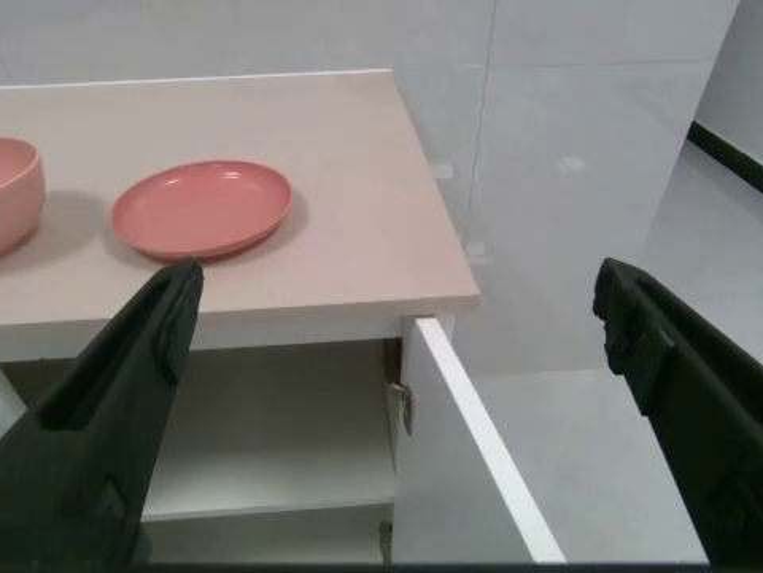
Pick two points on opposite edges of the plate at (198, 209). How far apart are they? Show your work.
True size: about 16.3 cm
Edge pixels: (111, 216), (290, 203)
Apparent size = sqrt((290 - 111)^2 + (216 - 203)^2) = 179 px
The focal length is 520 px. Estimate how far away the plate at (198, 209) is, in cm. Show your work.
Distance = focal length * true size / apparent size = 520 * 16.3 / 179 = 47.4 cm
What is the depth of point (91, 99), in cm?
78.8
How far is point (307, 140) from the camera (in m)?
0.635
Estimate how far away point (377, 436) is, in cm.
71.2
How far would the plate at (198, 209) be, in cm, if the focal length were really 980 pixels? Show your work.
Distance = focal length * true size / apparent size = 980 * 16.3 / 179 = 89.2 cm
